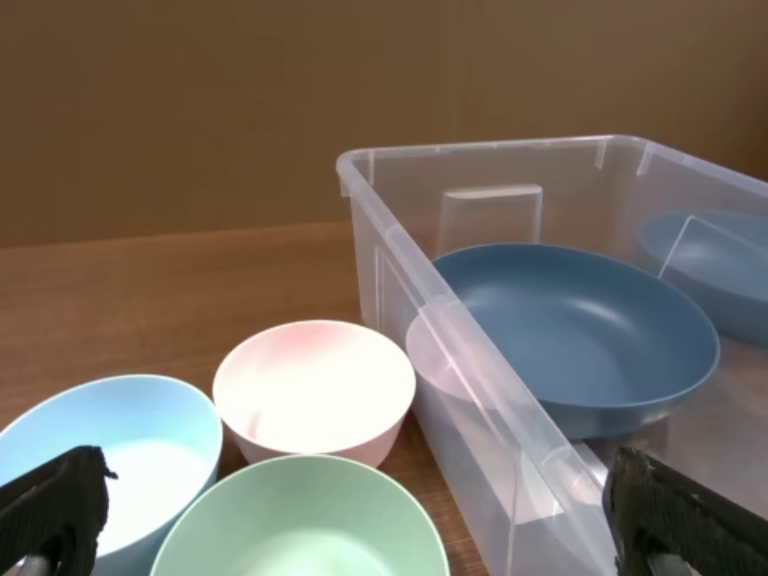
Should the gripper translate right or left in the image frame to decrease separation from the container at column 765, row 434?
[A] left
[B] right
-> [B] right
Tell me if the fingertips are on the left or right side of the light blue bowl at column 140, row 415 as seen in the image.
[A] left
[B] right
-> [B] right
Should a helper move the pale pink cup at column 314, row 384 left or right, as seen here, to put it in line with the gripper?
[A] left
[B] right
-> [B] right
